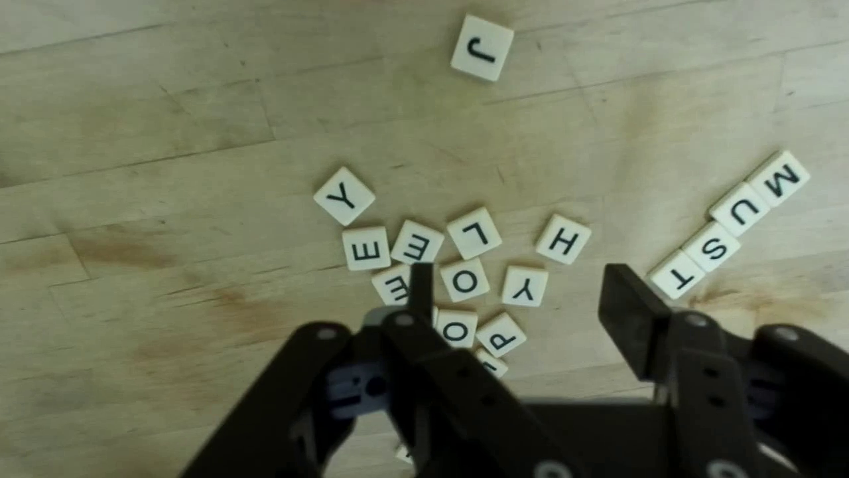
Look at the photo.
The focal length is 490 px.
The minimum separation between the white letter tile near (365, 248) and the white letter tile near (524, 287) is 5cm.
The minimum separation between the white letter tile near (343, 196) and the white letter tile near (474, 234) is 3cm.
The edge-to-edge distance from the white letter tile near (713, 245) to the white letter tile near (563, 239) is 4cm.
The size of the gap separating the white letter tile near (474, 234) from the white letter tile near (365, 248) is 3cm.
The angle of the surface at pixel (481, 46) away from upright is 88 deg.
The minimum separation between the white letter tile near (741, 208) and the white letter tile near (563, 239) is 5cm.
